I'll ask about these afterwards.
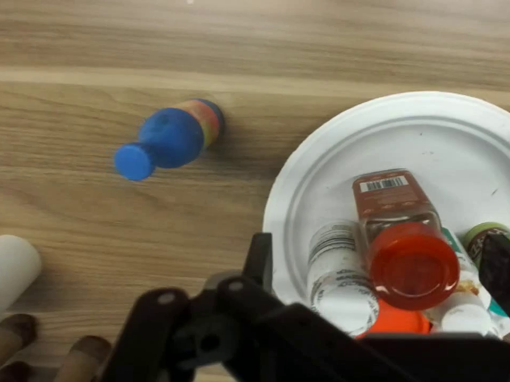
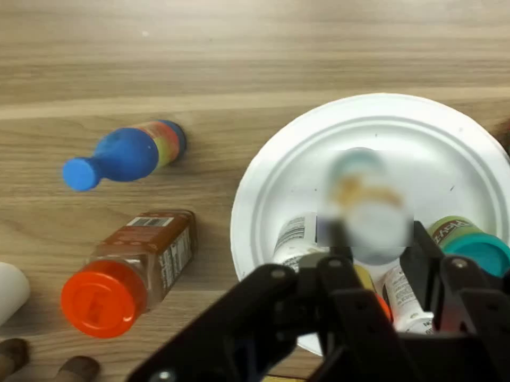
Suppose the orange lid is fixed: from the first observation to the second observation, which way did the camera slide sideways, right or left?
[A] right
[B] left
A
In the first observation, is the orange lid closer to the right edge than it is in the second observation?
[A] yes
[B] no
A
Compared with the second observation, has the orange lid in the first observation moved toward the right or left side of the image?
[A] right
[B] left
A
